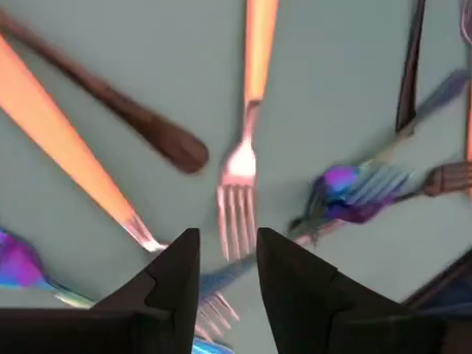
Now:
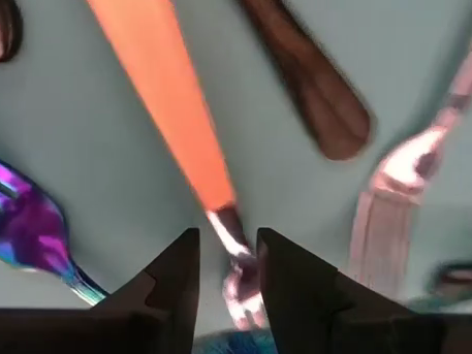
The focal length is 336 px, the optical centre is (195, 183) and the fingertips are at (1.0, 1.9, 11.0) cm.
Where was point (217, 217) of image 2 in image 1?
[129, 226]
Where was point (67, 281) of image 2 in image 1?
[50, 291]
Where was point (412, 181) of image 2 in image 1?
[245, 172]
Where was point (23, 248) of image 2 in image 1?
[13, 276]
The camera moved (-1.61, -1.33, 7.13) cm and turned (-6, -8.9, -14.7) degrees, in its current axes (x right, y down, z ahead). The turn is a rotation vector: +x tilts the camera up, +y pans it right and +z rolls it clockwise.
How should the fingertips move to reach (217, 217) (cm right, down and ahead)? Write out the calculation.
Match in image 1: (129, 226)
Lens distortion: small
Without the rotation = (129, 226) rotated by (6, 8.9, 14.7) degrees = (178, 179)
Disparity in x = 178 - 217 = -39 px
Pixels from centre = 178 - 195 = -17 px
Depth = (focal length * move right - pixels from centre * move ahead) / disparity = (336 * (-1.61) - (-17) * 7.13) / (-39) = (-540.96 - (-121.21)) / (-39) = -419.75 / (-39) = 10.8 cm
Right of the camera = (x - centre x) * depth / focal length = (217 - 195) * 10.8 / 336 = 0.7 cm
Down from the camera = (y - centre y) * depth / focal length = (217 - 183) * 10.8 / 336 = 1.1 cm
From the fingertips = (right, down, depth) - fingertips = (0.7, 1.1, 10.8) - (1.0, 1.9, 11.0) = (-0.3, -0.8, -0.2) cm
Would closing now pinch that exact spot? yes
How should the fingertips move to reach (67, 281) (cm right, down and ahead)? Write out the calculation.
Match in image 1: (50, 291)
Lens distortion: small
Without the rotation = (50, 291) rotated by (6, 8.9, 14.7) degrees = (94, 218)
Disparity in y = 218 - 281 = -63 px
Pixels from centre = 218 - 183 = 35 px
Depth = (focal length * move down - pixels from centre * move ahead) / disparity = (336 * (-1.33) - 35 * 7.13) / (-63) = (-446.88 - 249.55) / (-63) = -696.43 / (-63) = 11.1 cm
Right of the camera = (x - centre x) * depth / focal length = (67 - 195) * 11.1 / 336 = -4.2 cm
Down from the camera = (y - centre y) * depth / focal length = (281 - 183) * 11.1 / 336 = 3.2 cm
From the fingertips = (right, down, depth) - fingertips = (-4.2, 3.2, 11.1) - (1.0, 1.9, 11.0) = (-5.2, 1.3, 0.1) cm
Would closing now pinch that exact spot? no
